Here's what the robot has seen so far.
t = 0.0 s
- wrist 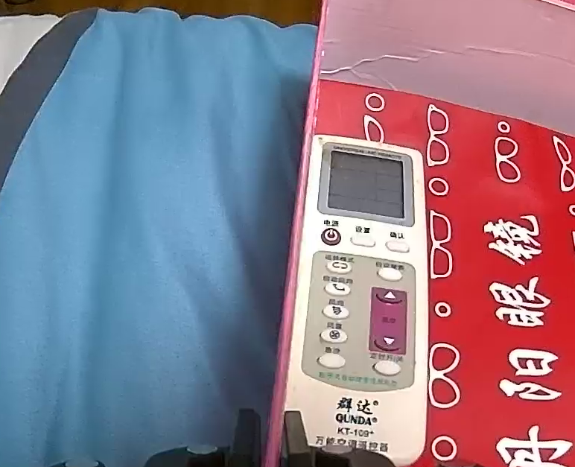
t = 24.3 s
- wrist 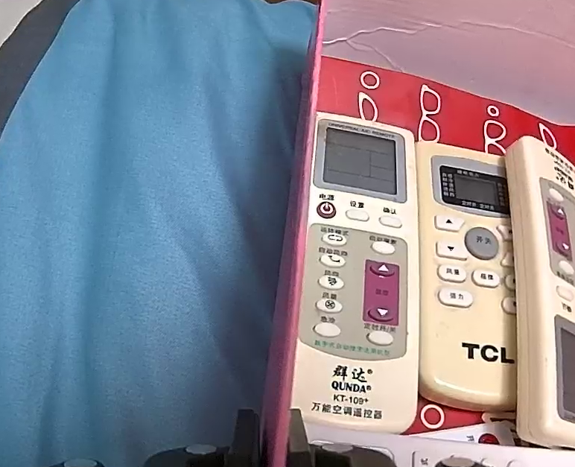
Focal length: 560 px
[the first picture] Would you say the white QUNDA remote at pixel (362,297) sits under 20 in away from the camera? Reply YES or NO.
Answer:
YES
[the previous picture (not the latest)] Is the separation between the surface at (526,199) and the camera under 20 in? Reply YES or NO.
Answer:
YES
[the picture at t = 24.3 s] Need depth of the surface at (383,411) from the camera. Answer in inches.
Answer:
7.3 in
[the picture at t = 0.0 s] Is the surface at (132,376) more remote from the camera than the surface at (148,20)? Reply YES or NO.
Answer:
NO
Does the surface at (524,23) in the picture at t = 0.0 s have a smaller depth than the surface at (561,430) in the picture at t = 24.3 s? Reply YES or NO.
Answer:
NO
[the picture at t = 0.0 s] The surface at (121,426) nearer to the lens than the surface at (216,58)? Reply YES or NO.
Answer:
YES
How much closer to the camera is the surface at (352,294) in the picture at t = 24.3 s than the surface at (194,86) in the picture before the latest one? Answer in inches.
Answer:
3.8 in
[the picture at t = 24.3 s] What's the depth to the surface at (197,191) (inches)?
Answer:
9.7 in
